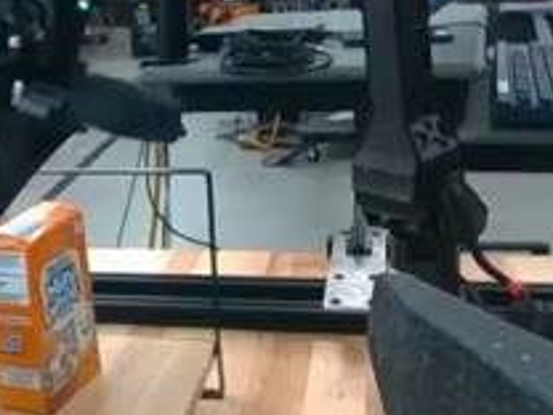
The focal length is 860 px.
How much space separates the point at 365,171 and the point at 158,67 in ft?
1.96

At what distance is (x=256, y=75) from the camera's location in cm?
117.5

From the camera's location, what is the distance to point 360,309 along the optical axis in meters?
0.75

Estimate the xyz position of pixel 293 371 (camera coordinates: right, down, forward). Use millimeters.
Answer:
(10, 128, 702)

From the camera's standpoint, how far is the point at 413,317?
0.10 m

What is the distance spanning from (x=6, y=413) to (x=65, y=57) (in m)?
0.25

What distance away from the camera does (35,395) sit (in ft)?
1.83

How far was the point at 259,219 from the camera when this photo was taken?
3422 mm

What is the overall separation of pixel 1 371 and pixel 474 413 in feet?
1.72

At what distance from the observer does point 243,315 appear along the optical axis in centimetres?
77.1

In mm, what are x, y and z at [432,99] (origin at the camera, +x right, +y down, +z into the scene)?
(117, -85, 704)

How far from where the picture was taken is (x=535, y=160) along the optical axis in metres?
1.11

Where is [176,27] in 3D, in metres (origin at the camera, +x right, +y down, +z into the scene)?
(-0.146, -0.260, 1.236)

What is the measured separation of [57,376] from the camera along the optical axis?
0.56 meters

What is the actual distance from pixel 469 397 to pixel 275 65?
44.20 inches

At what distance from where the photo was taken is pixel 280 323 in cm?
76.7

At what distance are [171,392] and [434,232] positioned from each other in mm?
265
